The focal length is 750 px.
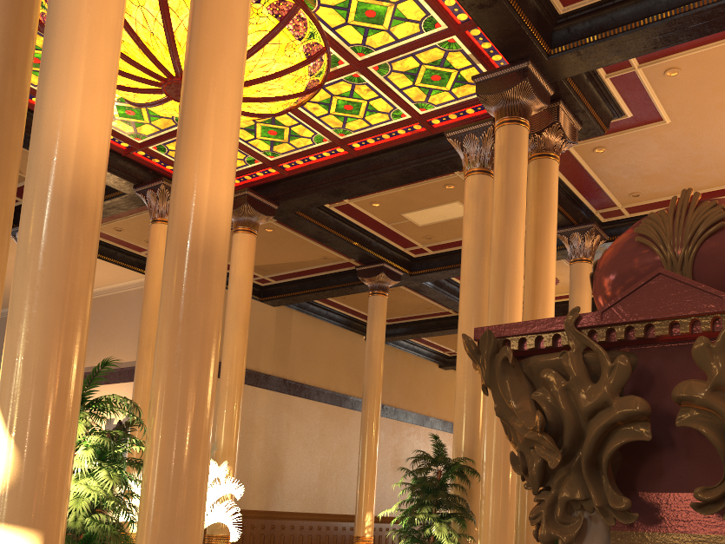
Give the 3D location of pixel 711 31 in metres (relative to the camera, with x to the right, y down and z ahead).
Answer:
(3.27, -2.24, 7.47)

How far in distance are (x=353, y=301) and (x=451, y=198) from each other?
610 cm

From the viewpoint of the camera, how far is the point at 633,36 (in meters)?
7.63

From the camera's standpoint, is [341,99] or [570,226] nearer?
[341,99]

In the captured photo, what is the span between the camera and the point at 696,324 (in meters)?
0.75

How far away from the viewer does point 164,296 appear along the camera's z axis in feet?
14.2

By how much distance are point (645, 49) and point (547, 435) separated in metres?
7.81

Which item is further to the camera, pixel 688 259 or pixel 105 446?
pixel 105 446

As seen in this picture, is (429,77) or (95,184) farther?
(429,77)

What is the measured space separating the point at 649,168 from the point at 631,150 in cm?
63

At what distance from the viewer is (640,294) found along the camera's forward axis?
0.78 metres

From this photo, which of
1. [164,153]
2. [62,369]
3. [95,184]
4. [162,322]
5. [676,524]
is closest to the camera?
[676,524]

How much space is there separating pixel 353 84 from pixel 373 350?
572cm

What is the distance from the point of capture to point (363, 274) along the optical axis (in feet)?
46.9

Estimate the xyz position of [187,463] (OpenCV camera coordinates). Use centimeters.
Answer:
(-92, 102, 400)

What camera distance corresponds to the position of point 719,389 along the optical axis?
715 millimetres

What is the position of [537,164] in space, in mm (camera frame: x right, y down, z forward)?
(1969, -1195, 8789)

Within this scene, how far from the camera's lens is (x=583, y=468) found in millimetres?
787

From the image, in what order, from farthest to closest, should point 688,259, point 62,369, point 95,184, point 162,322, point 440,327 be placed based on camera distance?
point 440,327 → point 162,322 → point 95,184 → point 62,369 → point 688,259

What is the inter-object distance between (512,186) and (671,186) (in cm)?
441

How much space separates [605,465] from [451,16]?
25.6 ft

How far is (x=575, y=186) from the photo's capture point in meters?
11.4

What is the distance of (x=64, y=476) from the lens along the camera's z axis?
344 centimetres
